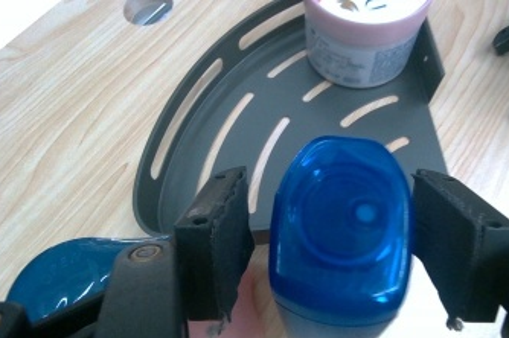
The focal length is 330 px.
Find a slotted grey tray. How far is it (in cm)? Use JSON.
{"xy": [253, 104], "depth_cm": 28.2}
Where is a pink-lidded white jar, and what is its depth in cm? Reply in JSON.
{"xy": [361, 32], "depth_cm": 22.7}
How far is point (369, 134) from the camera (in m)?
0.269
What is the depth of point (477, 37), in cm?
30.6
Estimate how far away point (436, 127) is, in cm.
27.1
